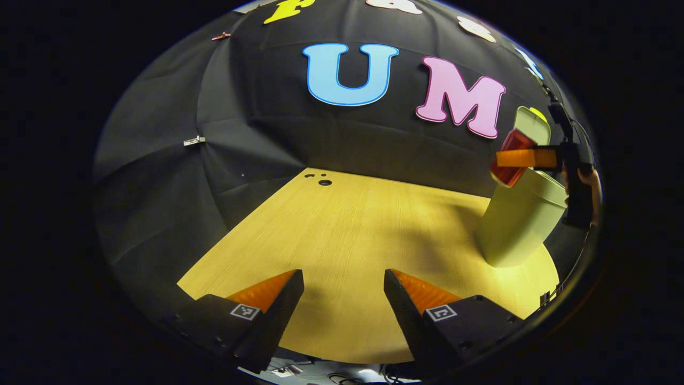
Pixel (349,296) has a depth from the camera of 10.0 inches.
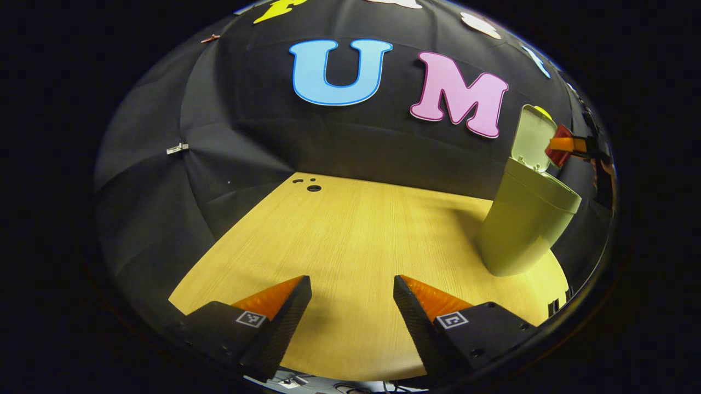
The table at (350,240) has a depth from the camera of 16.1 inches.
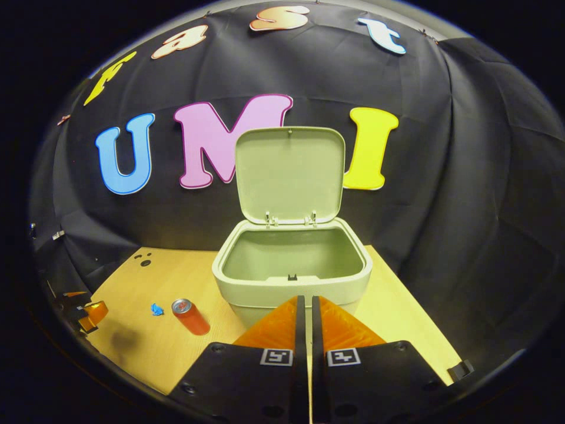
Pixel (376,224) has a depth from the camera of 24.1 inches.
